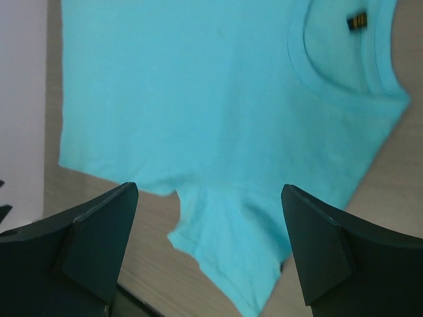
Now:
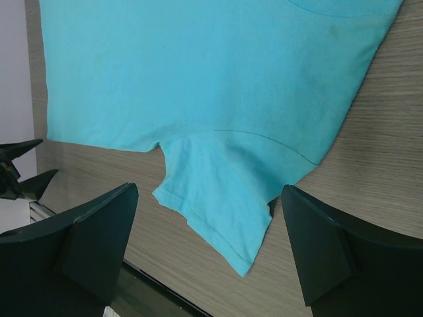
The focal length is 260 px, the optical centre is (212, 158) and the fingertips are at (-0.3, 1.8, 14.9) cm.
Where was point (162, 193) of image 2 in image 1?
[176, 236]
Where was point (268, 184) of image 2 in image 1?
[279, 245]
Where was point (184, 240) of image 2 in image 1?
[193, 281]
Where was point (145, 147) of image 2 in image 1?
[161, 191]
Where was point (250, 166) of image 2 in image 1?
[264, 224]
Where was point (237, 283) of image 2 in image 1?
out of view
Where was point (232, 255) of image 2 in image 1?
[241, 302]
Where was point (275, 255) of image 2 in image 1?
[283, 307]
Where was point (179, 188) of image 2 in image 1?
[193, 234]
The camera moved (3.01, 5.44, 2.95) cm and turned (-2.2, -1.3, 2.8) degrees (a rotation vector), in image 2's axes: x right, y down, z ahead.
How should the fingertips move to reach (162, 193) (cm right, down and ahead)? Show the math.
In image 1: (176, 236)
Lens distortion: small
Corrected for the turn = (176, 236) rotated by (2.2, 1.3, -2.8) degrees = (186, 227)
Disparity in y = 227 - 193 = 34 px
Pixels from centre = 227 - 158 = 69 px
Depth = (focal length × move down - pixels from centre × move ahead) / disparity = (260 × 5.44 - 69 × 2.95) / 34 = (1414.4 - 203.55) / 34 = 1210.85 / 34 = 35.6 cm
Right of the camera = (x - centre x) × depth / focal length = (162 - 212) × 35.6 / 260 = -6.8 cm
Down from the camera = (y - centre y) × depth / focal length = (193 - 158) × 35.6 / 260 = 4.8 cm
Offset = (right, down, depth) - fingertips = (-6.8, 4.8, 35.6) - (-0.3, 1.8, 14.9) = (-6.5, 3.0, 20.7) cm
Is that point where the fingertips would close? no
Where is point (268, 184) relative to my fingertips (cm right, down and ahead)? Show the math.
In image 1: (279, 245)
Lens distortion: small
Corrected for the turn = (279, 245) rotated by (2.2, 1.3, -2.8) degrees = (288, 231)
Disparity in y = 231 - 184 = 47 px
Pixels from centre = 231 - 158 = 73 px
Depth = (focal length × move down - pixels from centre × move ahead) / disparity = (260 × 5.44 - 73 × 2.95) / 47 = (1414.4 - 215.35) / 47 = 1199.05 / 47 = 25.5 cm
Right of the camera = (x - centre x) × depth / focal length = (268 - 212) × 25.5 / 260 = 5.5 cm
Down from the camera = (y - centre y) × depth / focal length = (184 - 158) × 25.5 / 260 = 2.5 cm
Offset = (right, down, depth) - fingertips = (5.5, 2.5, 25.5) - (-0.3, 1.8, 14.9) = (5.8, 0.7, 10.6) cm
Is that point where the fingertips would close? no
